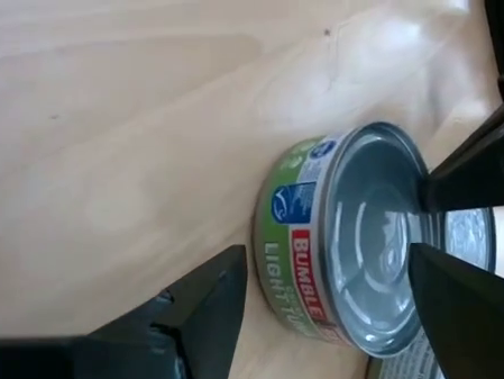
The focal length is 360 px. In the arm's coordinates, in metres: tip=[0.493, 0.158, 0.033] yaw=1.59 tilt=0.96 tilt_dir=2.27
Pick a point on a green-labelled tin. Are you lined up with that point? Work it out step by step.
Green-labelled tin: pixel (317, 253)
Going straight down, the gripper lands at: (316, 262)
Error right in the image ≈ -0.001 m
Error up in the image ≈ 0.003 m
Image right, in the arm's axes = (cos(yaw), sin(yaw)) = (cos(1.59), sin(1.59)) = (-0.019, 1.000)
Image up, in the arm's axes = (-sin(yaw), cos(yaw)) = (-1.000, -0.019)
Move = error right · image right + error up · image up = -0.001 · (-0.019, 1.000) + 0.003 · (-1.000, -0.019) = (-0.003, -0.001) m
Goal = tip + move = (0.493, 0.158) + (-0.003, -0.001) = (0.490, 0.157) m
Length of the move = √((-0.003)² + (-0.001)²) = 0.003 m
Lined up (within 0.02 m)? 0.003 < 0.02, so yes
